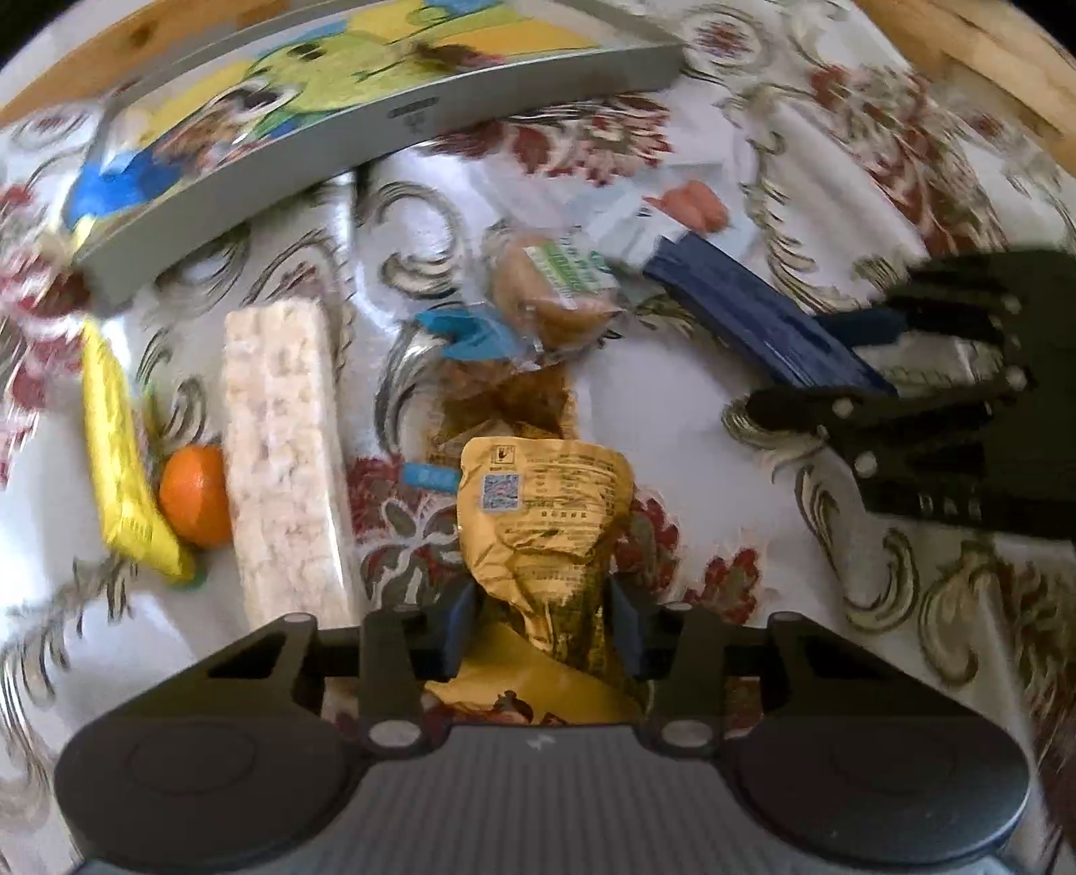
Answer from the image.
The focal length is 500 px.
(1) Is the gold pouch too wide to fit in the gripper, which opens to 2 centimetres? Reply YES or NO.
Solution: YES
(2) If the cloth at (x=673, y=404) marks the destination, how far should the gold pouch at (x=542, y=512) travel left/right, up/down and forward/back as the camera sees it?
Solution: right: 5.1 centimetres, up: 3.8 centimetres, forward: 3.7 centimetres
